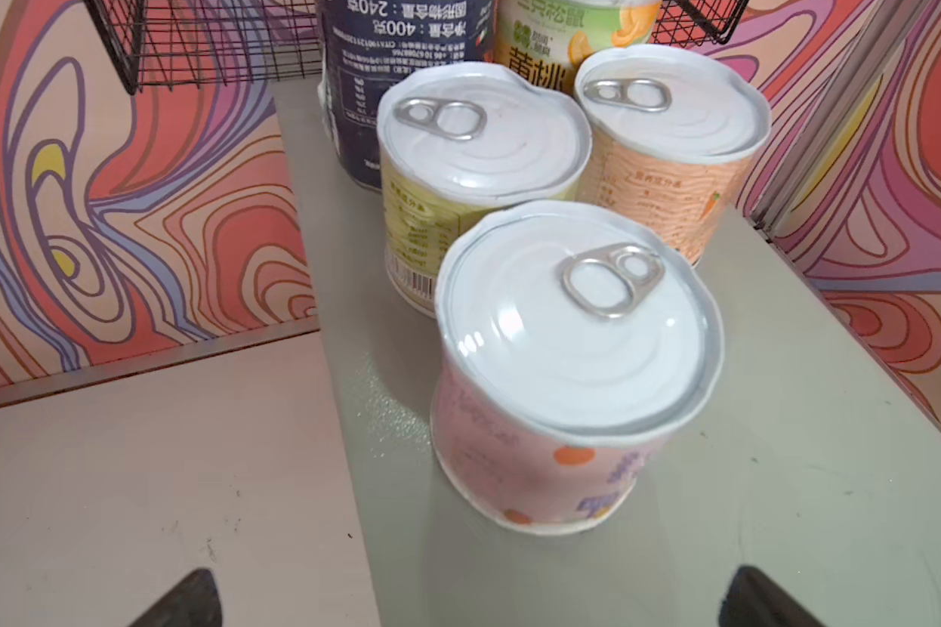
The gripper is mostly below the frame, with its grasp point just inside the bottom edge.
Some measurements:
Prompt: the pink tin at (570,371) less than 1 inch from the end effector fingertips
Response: no

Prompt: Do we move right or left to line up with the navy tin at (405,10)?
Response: left

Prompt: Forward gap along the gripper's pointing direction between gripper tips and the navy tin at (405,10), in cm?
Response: 14.8 centimeters

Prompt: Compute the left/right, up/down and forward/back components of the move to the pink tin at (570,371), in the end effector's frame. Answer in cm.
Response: right by 2.6 centimeters / up by 2.1 centimeters / forward by 4.3 centimeters

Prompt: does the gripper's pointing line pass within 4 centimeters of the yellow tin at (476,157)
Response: no

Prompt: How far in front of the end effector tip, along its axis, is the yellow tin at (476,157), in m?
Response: 0.114 meters

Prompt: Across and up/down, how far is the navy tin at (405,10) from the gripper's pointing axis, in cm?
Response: left by 2.0 centimeters / up by 9.7 centimeters

